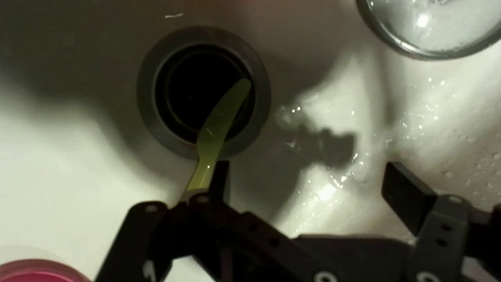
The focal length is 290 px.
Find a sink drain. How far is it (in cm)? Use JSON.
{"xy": [200, 59], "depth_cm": 24.1}
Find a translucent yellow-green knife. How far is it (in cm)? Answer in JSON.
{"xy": [216, 126], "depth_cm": 25.2}
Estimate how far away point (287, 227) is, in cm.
27.7
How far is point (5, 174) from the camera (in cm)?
23.9
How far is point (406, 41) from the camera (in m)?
0.240
